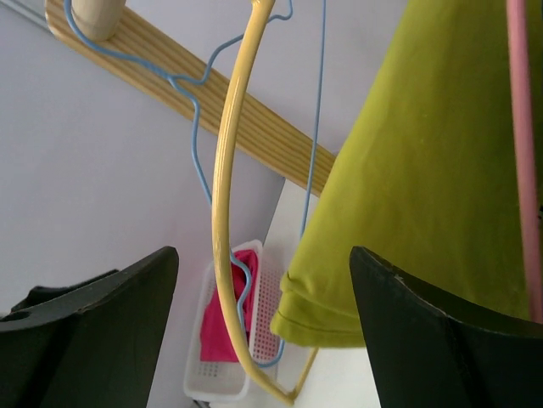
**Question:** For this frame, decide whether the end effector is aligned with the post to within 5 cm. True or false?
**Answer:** False.

